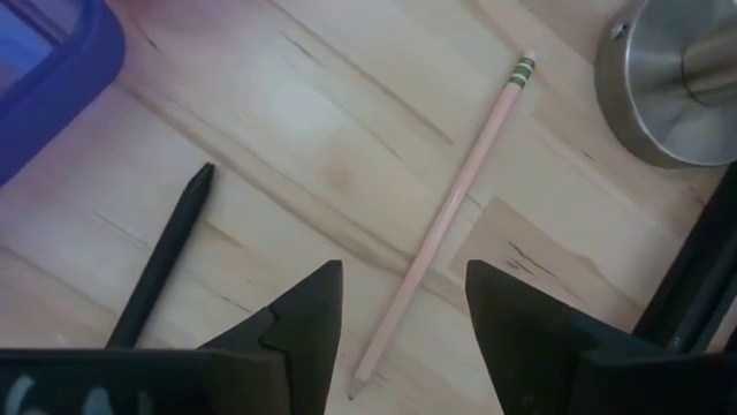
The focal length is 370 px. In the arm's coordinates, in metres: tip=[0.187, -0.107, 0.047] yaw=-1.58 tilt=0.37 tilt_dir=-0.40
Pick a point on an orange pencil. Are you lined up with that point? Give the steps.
Orange pencil: pixel (523, 69)
Going straight down, the gripper lands at: (371, 248)
Offset right in the picture ≈ 0.077 m
Offset up in the picture ≈ 0.088 m
Picture right, in the arm's axes = (cos(yaw), sin(yaw)) = (cos(-1.58), sin(-1.58)) = (-0.009, -1.000)
Picture up, in the arm's axes = (-sin(yaw), cos(yaw)) = (1.000, -0.009)
Move = offset right × picture right + offset up × picture up = 0.077 × (-0.009, -1.000) + 0.088 × (1.000, -0.009) = (0.087, -0.078) m
Target = tip + move = (0.187, -0.107) + (0.087, -0.078) = (0.274, -0.185) m
Length of the move = √(0.087² + (-0.078)²) = 0.117 m
Lined up (within 0.02 m)? 0.117 ≥ 0.02, so no
